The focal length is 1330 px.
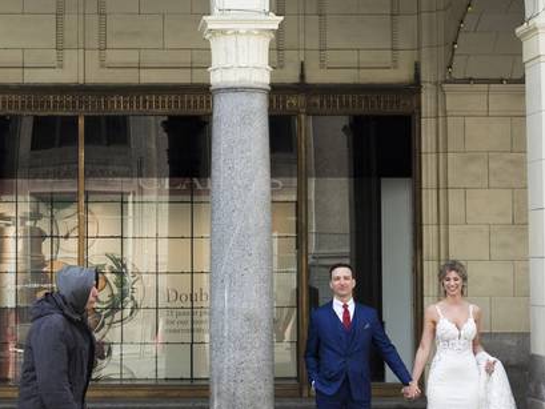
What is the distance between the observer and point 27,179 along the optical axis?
14427 mm

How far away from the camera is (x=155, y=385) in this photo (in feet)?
47.2

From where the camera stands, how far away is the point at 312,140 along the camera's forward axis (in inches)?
581

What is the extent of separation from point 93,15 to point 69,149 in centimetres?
149

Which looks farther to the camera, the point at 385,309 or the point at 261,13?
the point at 385,309

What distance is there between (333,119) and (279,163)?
778mm

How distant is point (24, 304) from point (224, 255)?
4.79 m

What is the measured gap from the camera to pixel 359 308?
10580 mm

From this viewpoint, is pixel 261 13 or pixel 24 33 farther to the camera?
pixel 24 33

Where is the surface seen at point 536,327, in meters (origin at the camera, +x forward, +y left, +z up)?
(10.92, -2.11, -0.98)

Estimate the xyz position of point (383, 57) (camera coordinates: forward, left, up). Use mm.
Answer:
(14740, -1206, 1609)

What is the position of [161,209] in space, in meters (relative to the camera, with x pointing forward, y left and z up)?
(14.66, 1.22, -0.06)

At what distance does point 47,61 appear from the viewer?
14264 mm

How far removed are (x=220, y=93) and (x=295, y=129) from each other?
13.9ft

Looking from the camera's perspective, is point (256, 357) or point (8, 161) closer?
point (256, 357)

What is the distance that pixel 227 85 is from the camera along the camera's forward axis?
10.5m

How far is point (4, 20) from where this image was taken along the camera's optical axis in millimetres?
14224

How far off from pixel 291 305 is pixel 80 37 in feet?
12.3

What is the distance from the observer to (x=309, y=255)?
48.3 ft

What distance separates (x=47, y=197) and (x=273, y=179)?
250 cm

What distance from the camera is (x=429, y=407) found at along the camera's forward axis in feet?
35.2
